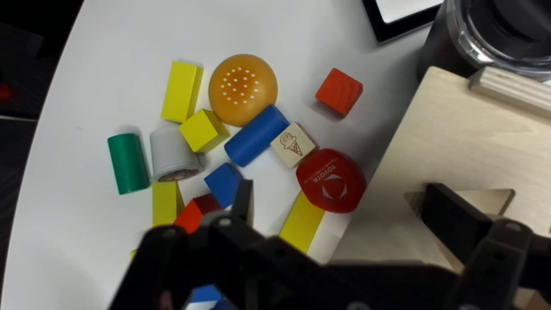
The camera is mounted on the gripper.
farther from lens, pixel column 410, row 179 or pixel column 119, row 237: Pixel column 119, row 237.
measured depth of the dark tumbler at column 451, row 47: 0.167 m.
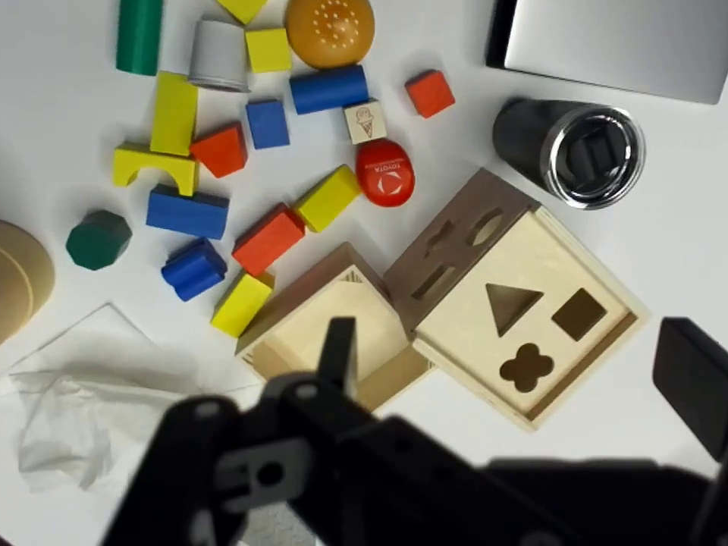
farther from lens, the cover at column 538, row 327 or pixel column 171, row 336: Pixel column 171, row 336.
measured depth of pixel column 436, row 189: 0.514 m.
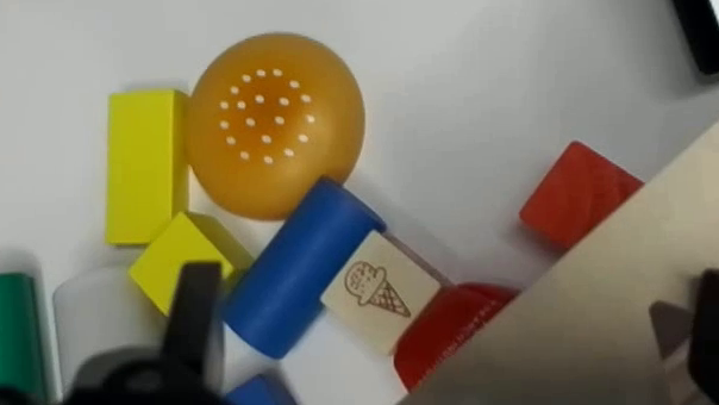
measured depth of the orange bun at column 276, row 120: 0.302 m.
